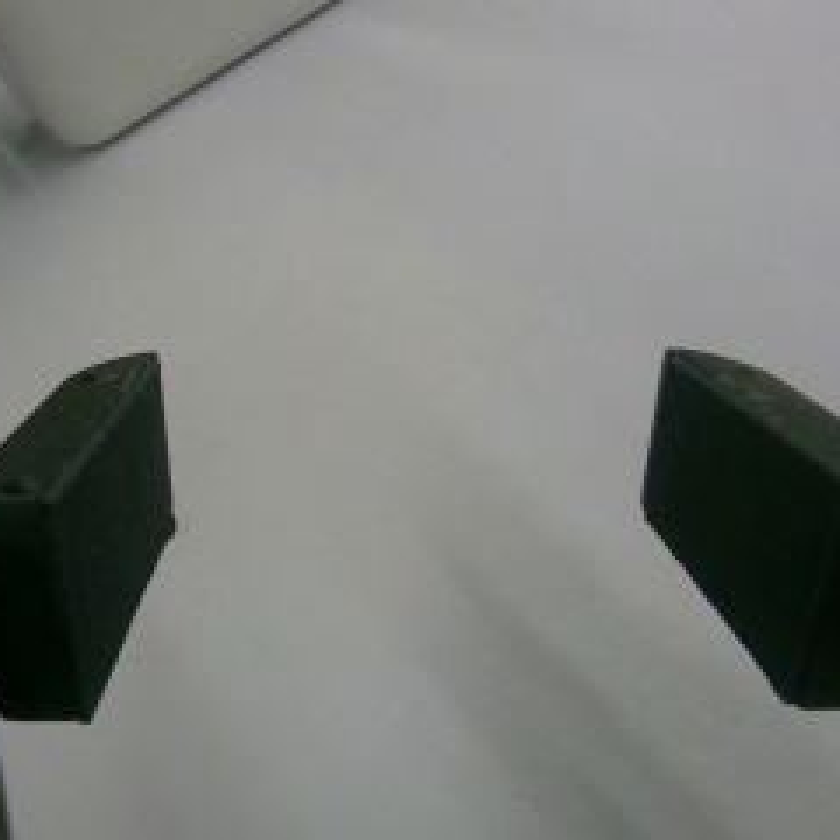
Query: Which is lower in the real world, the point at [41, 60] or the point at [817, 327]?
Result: point at [817, 327]
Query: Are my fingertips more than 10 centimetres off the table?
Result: nope
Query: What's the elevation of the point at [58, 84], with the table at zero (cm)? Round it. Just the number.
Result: 4
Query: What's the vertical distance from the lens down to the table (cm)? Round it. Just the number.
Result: 15
